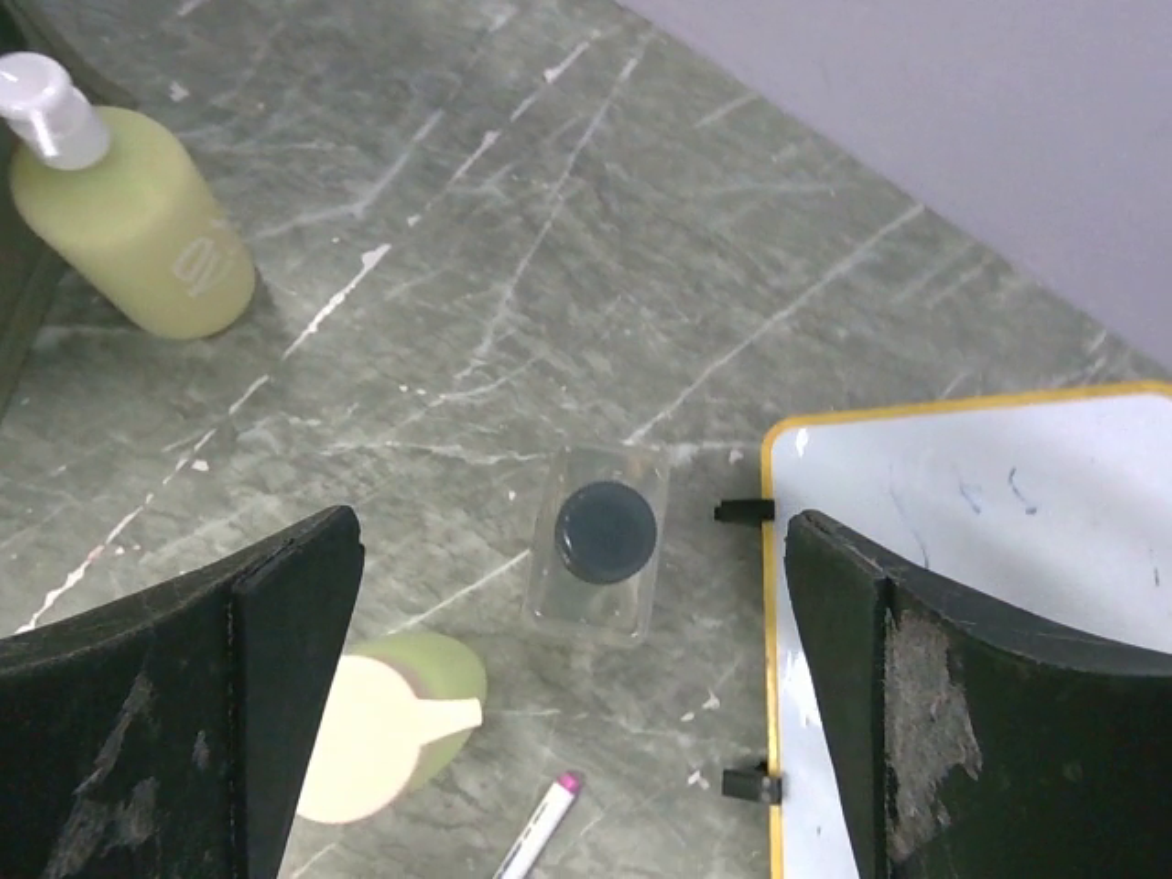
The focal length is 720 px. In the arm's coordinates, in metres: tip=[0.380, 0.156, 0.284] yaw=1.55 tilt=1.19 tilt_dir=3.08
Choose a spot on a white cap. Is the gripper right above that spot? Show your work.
White cap: at (46, 110)
Where the gripper would land: (552, 575)
Gap right in the image ≈ -0.204 m
Gap up in the image ≈ 0.175 m
Image right, in the arm's axes = (cos(yaw), sin(yaw)) = (cos(1.55), sin(1.55)) = (0.021, 1.000)
Image up, in the arm's axes = (-sin(yaw), cos(yaw)) = (-1.000, 0.021)
Move = gap right * image right + gap up * image up = -0.204 * (0.021, 1.000) + 0.175 * (-1.000, 0.021) = (-0.179, -0.200) m
New position = tip + move = (0.380, 0.156) + (-0.179, -0.200) = (0.201, -0.044) m
Distance to move = sqrt((-0.179)^2 + (-0.200)^2) = 0.268 m
Lined up (within 0.02 m)? 0.268 >= 0.02, so no
